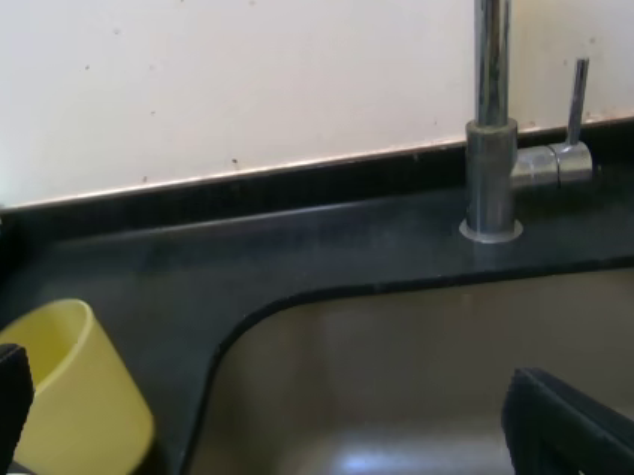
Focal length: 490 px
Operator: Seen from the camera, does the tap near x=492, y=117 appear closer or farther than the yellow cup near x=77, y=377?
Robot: Farther
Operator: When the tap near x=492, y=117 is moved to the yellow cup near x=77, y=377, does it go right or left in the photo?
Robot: Left
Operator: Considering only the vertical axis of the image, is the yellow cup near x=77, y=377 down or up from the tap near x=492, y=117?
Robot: Down
